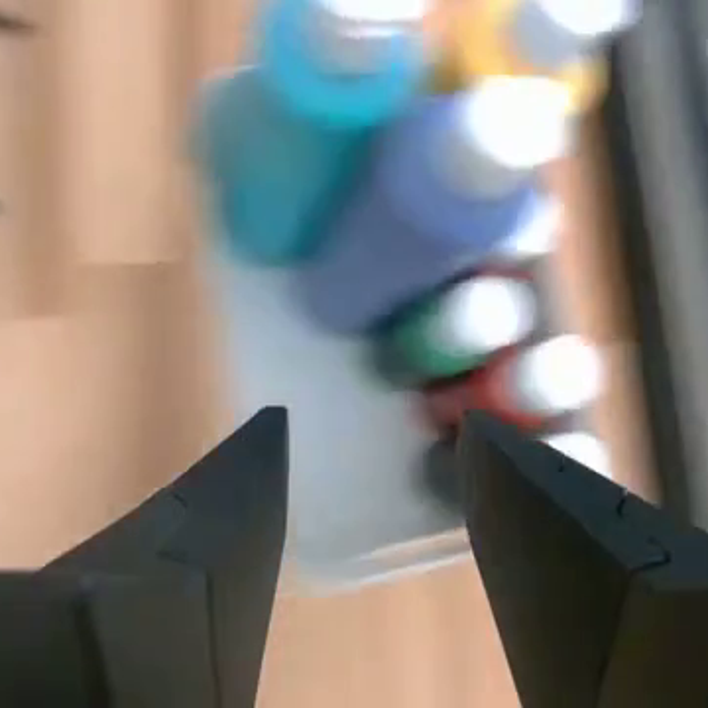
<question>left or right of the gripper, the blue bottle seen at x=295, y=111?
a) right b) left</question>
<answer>b</answer>
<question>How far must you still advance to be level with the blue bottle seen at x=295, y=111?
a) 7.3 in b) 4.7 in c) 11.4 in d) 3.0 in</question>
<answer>b</answer>
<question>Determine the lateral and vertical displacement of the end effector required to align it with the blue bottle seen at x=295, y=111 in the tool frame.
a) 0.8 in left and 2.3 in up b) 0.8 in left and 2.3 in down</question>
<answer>a</answer>
